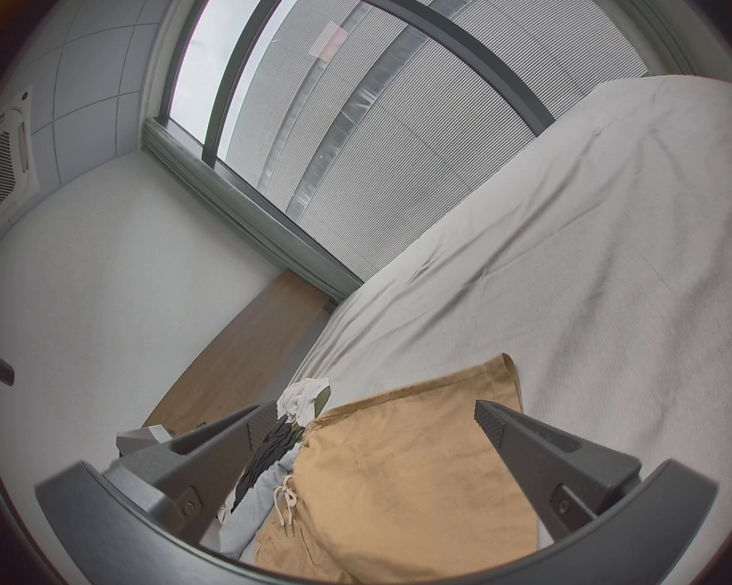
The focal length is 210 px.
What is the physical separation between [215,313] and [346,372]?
3.354 feet

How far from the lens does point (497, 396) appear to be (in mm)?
176

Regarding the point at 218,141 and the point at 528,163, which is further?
the point at 218,141

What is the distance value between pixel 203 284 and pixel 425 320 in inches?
54.24

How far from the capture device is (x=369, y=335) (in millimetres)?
619

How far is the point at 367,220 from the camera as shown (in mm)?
1238

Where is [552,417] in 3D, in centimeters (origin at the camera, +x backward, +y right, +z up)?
(-11.9, 15.0, -10.1)

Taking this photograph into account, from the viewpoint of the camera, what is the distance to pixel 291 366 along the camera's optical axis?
3.935ft

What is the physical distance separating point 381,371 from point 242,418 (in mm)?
372

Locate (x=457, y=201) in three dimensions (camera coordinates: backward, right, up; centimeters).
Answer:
(-98.5, 46.5, 46.6)

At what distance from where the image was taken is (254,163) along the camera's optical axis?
4.144ft

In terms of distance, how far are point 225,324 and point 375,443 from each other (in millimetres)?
1215

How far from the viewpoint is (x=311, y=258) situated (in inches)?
54.51

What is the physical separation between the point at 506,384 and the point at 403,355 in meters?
0.228

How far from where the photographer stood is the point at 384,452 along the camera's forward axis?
0.769 ft

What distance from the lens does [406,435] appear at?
0.770 feet

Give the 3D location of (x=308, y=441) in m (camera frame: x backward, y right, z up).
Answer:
(-0.385, -0.125, -0.312)

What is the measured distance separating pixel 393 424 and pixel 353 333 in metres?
0.501

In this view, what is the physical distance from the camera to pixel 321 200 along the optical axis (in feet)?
4.160

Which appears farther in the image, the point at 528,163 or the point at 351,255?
the point at 351,255

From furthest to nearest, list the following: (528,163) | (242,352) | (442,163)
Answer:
1. (242,352)
2. (442,163)
3. (528,163)

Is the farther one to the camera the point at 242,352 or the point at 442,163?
the point at 242,352

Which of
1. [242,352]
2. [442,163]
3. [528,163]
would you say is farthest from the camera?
[242,352]
